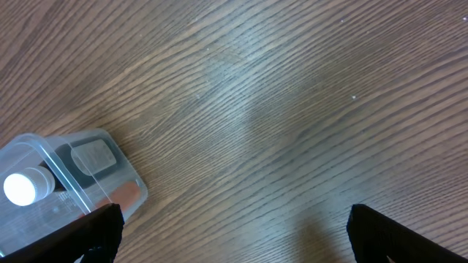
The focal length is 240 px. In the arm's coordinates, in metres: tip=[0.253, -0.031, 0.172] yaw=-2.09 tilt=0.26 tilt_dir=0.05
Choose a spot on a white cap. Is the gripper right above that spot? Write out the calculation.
White cap: pixel (30, 183)
Where the gripper would land: (255, 127)
Offset right in the image ≈ -0.182 m
Offset up in the image ≈ -0.032 m
Image right, in the arm's axes = (cos(yaw), sin(yaw)) = (cos(-2.09), sin(-2.09)) = (-0.496, -0.868)
Image up, in the arm's axes = (-sin(yaw), cos(yaw)) = (0.868, -0.496)
Move = offset right * image right + offset up * image up = -0.182 * (-0.496, -0.868) + (-0.032) * (0.868, -0.496) = (0.062, 0.174) m
New position = tip + move = (0.253, -0.031) + (0.062, 0.174) = (0.315, 0.143) m
Length of the move = sqrt(0.062^2 + 0.174^2) = 0.185 m
Lined up (within 0.02 m)? 0.185 >= 0.02, so no
